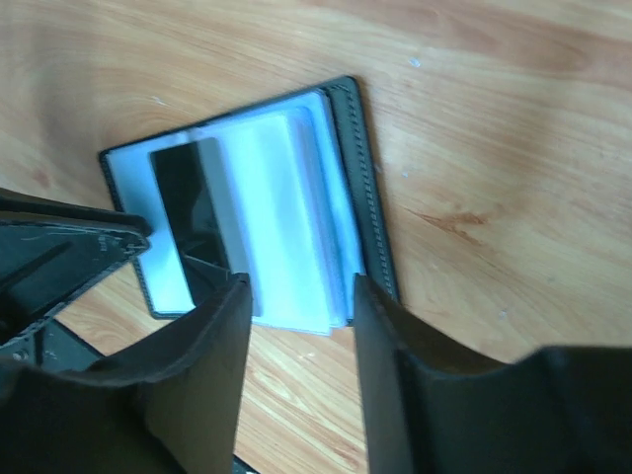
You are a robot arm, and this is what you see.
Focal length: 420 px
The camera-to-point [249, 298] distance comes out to 0.135 m.
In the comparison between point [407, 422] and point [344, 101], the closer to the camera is point [407, 422].
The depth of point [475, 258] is 0.161 m.
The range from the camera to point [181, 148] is 0.194 m.
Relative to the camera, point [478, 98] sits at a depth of 0.143 m.
